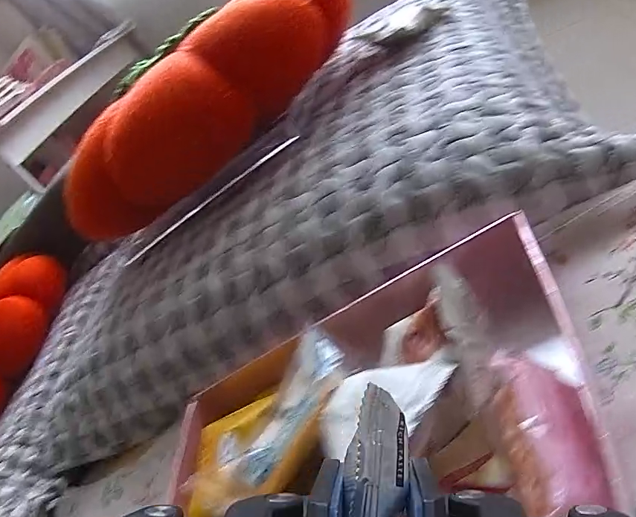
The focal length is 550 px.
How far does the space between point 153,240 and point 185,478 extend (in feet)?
0.907

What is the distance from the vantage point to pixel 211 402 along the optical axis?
362 millimetres

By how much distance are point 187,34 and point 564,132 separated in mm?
376

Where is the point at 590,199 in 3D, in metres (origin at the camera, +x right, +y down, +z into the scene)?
(0.155, -0.038, 0.293)

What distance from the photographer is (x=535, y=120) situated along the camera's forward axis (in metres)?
0.325

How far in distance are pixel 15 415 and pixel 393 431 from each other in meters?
0.610

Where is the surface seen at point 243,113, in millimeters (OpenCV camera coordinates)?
(-63, -122, 452)

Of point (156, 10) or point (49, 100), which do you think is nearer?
point (49, 100)

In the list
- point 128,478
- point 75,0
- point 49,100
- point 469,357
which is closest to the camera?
point 469,357

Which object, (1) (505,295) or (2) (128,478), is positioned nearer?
(1) (505,295)

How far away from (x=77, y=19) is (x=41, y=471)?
76.64 inches

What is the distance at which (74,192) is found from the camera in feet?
1.719

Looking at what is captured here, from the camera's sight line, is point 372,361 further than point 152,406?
No

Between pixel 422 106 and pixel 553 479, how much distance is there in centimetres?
28.7

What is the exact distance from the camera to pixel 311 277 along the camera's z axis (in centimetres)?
36.7

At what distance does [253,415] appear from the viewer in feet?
1.047

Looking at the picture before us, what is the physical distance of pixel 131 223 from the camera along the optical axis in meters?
0.525

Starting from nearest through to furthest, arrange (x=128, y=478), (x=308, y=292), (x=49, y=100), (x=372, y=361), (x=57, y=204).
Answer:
(x=372, y=361) → (x=308, y=292) → (x=128, y=478) → (x=57, y=204) → (x=49, y=100)

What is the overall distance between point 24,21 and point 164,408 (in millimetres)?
2119

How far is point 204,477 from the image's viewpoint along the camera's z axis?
29.5 cm

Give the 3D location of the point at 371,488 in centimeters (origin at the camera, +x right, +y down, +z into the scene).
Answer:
(1.1, 5.1, 11.5)

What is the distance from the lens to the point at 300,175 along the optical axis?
0.425 metres

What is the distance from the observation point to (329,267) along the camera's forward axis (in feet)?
1.180
